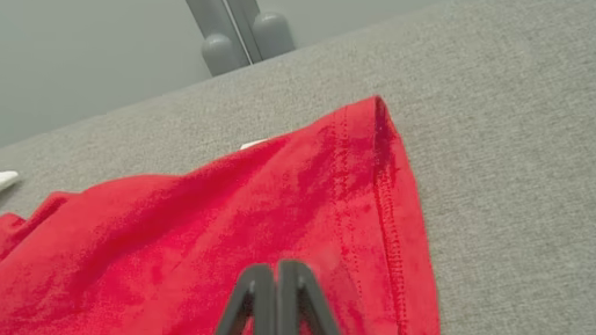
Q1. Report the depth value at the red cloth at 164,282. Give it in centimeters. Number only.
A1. 23.1

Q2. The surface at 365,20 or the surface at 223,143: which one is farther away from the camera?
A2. surface at 365,20

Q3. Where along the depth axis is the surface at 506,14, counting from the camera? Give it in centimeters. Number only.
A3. 33.9

